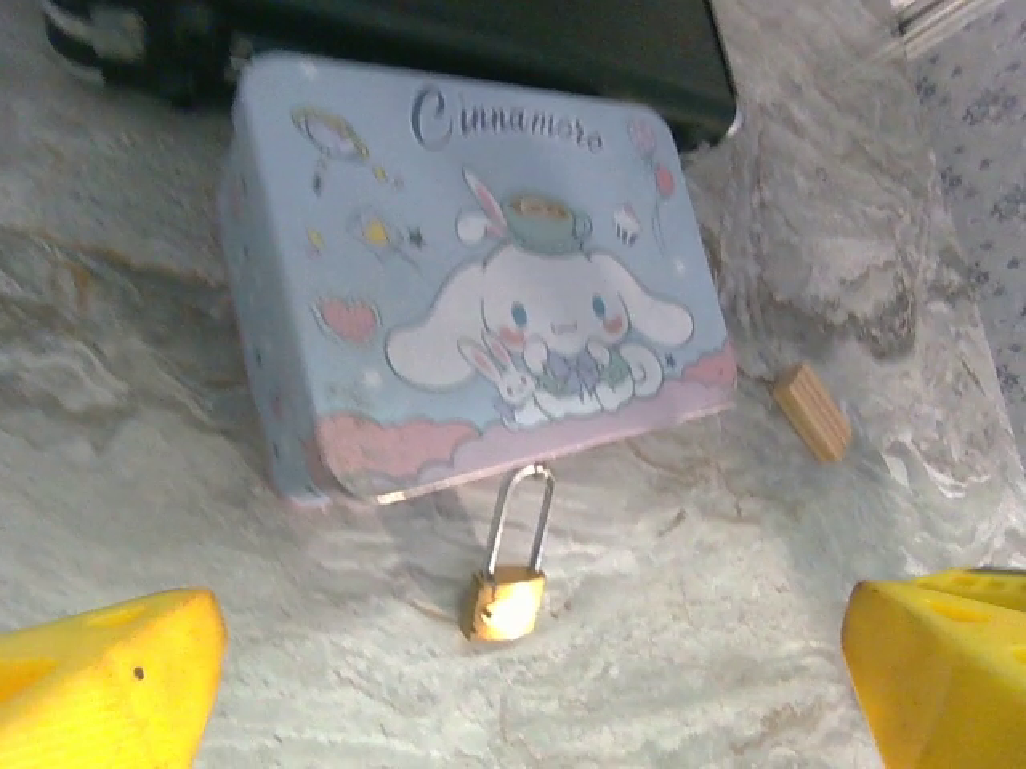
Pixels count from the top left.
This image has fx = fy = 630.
- To pick up the tan wood block at x=811, y=412, how wide is it across?
- 3.2 cm
- Guess the length of the tan wood block at x=811, y=412.
- 6.7 cm
- I need the actual distance from the tan wood block at x=811, y=412 to the tin at x=481, y=273, not the on-screen one.
- 27.5 cm
- which of the tan wood block at x=811, y=412 and the tin at x=481, y=273 does the camera see from farther away
- The tan wood block
